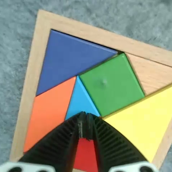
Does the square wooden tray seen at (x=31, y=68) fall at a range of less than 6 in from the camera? Yes
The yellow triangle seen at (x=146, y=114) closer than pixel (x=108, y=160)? No
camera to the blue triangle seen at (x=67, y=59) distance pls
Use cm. Roughly 11.2 cm
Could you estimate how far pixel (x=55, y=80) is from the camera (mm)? Roughly 116 mm
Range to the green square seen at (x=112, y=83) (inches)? Roughly 4.4 in
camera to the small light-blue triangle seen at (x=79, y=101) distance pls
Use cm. Roughly 11.8 cm
